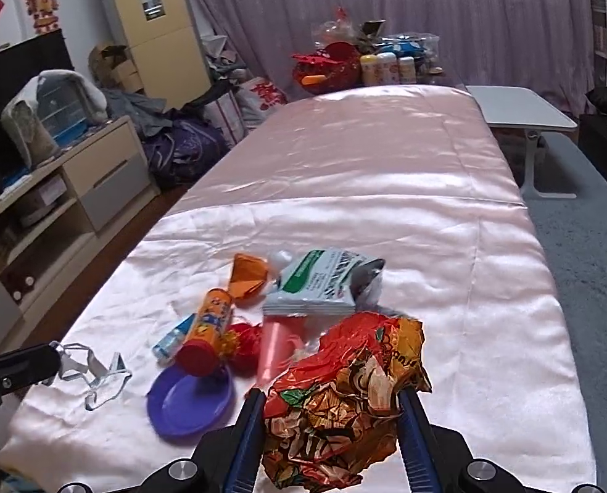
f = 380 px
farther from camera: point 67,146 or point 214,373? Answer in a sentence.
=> It would be point 67,146.
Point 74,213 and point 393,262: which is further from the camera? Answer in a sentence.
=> I think point 74,213.
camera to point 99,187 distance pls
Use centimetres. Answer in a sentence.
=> The depth is 154.3 cm.
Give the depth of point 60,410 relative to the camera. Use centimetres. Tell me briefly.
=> Close to 29.5 cm.
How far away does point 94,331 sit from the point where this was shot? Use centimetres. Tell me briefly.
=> Around 38.8 cm.
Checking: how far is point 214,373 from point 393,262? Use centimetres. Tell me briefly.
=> Roughly 19.4 cm in a straight line.
